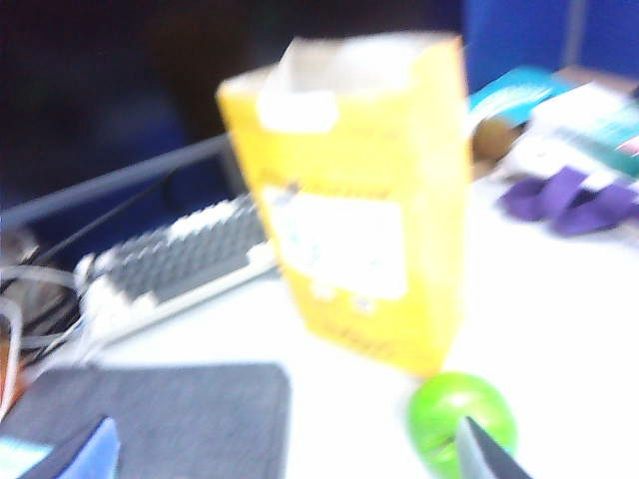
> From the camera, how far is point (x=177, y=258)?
It's roughly 56.8 cm from the lens.
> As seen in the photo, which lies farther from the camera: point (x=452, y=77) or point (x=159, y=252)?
Point (x=159, y=252), it's more distant.
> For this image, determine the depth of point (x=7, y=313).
48.8 cm.
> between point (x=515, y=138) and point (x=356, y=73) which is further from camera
Point (x=515, y=138) is the more distant one.
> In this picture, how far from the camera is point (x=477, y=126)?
Roughly 62.7 cm from the viewpoint.
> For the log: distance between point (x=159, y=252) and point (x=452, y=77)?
42.2 cm or so.
